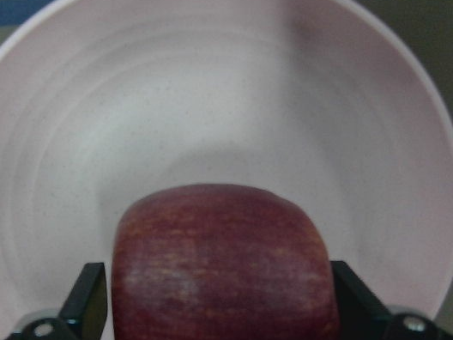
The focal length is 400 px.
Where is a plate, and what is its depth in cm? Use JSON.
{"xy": [147, 84], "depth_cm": 15.7}
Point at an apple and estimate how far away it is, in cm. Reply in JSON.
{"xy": [223, 293], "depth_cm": 10.0}
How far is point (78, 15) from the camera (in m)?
0.131
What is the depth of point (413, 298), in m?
0.165
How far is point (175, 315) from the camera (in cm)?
10.0
